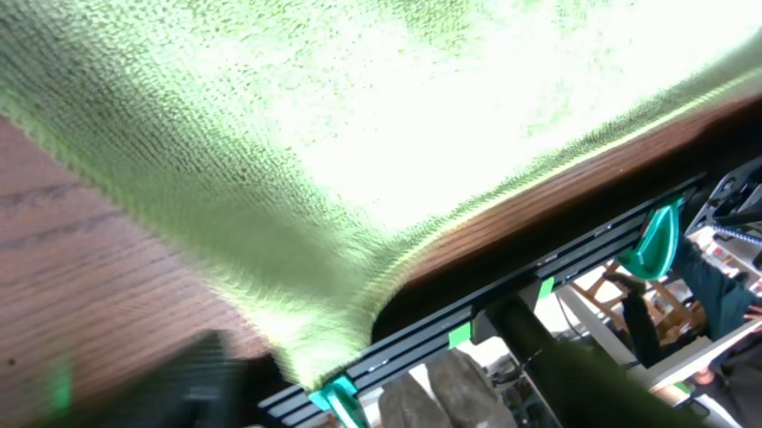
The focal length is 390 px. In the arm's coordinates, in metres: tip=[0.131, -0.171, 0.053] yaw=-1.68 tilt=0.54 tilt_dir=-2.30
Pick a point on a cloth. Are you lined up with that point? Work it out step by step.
Cloth: at (303, 130)
Where the gripper would land: (298, 192)
Offset right in the image ≈ 0.005 m
Offset up in the image ≈ 0.025 m
Image right, in the arm's axes = (cos(yaw), sin(yaw)) = (cos(-1.68), sin(-1.68)) = (-0.109, -0.994)
Image up, in the arm's axes = (-sin(yaw), cos(yaw)) = (0.994, -0.109)
Move = offset right · image right + offset up · image up = 0.005 · (-0.109, -0.994) + 0.025 · (0.994, -0.109) = (0.024, -0.008) m
Target = tip + move = (0.131, -0.171) + (0.024, -0.008) = (0.155, -0.179) m
Distance to move = √(0.024² + (-0.008)²) = 0.025 m
Lined up (within 0.02 m)? 0.025 ≥ 0.02, so no
